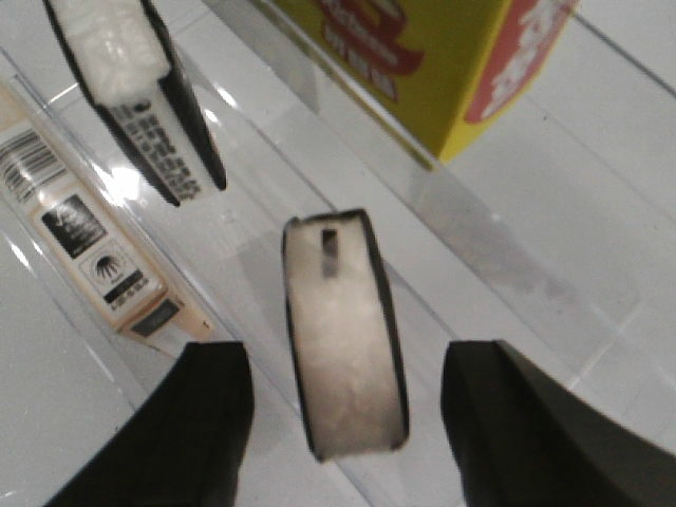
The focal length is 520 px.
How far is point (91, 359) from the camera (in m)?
0.261
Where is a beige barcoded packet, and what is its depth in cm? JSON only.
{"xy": [91, 238], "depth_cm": 18.9}
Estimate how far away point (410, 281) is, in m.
0.279
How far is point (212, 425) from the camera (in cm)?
8.5
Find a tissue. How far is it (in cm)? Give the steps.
Location: (343, 329)
Edges: (323, 215), (363, 453)
Size in pixels = √((363 − 323)² + (453 − 215)²) = 241 px
True size ≈ 5.5 cm
Depth = focal length × true size ÷ size in pixels = 520 × 5.5 ÷ 241 = 11.9 cm
